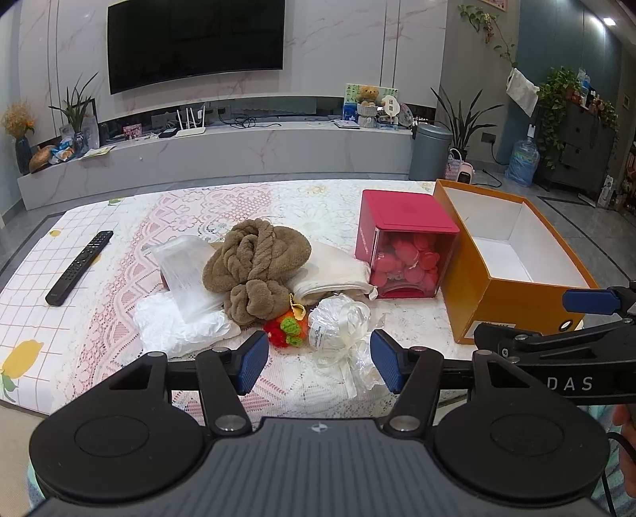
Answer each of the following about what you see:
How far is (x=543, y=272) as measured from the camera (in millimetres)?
412

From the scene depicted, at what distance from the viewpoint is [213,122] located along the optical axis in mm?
1744

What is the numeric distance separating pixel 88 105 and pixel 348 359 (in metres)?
2.356

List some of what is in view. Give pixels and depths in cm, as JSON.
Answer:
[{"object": "folded cream cloth", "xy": [334, 271], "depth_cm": 36.2}, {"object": "open orange box", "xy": [505, 271], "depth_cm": 47.8}, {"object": "small crocheted toy", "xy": [286, 328], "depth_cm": 32.0}, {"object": "table", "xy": [119, 255], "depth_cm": 47.2}, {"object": "red cube box", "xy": [406, 243], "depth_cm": 37.6}, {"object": "brown knotted towel", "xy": [256, 265], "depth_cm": 33.5}]

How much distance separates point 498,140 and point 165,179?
8.843 ft

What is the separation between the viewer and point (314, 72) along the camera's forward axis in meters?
1.659

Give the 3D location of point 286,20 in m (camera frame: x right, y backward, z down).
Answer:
(-0.203, -1.387, -1.554)

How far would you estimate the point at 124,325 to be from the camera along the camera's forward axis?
0.349m

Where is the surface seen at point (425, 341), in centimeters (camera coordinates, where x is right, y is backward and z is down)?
(13.7, -35.7, 9.6)

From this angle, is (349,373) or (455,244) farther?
(455,244)

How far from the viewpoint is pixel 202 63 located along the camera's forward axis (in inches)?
55.75

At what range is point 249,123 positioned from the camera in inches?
68.85

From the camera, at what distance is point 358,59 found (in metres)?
1.626

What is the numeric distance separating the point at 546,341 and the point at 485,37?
8.515 feet

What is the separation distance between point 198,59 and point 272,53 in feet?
1.537

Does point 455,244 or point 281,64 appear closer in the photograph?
point 455,244

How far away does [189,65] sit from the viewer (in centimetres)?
140.6

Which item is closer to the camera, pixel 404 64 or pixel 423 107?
pixel 404 64
